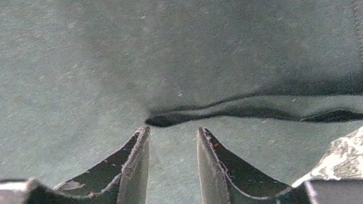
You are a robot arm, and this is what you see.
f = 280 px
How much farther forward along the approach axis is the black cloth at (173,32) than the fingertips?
~3.2cm
